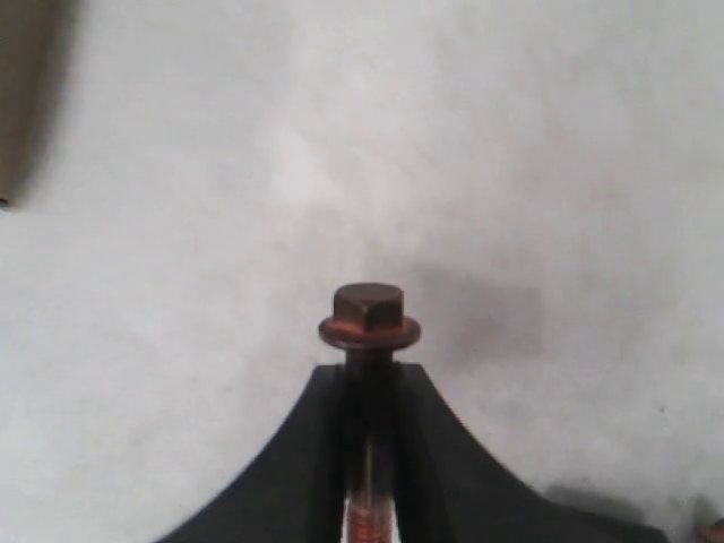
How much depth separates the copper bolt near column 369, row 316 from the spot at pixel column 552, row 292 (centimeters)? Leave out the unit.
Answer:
7.5
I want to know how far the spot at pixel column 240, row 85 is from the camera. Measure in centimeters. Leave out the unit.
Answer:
17.2
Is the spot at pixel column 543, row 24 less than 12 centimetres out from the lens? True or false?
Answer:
False.
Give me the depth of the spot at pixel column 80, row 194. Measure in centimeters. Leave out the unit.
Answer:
17.7
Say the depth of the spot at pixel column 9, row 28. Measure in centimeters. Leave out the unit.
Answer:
16.1
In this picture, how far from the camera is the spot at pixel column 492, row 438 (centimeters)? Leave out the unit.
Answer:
17.5
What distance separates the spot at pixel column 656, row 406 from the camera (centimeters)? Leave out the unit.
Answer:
17.4
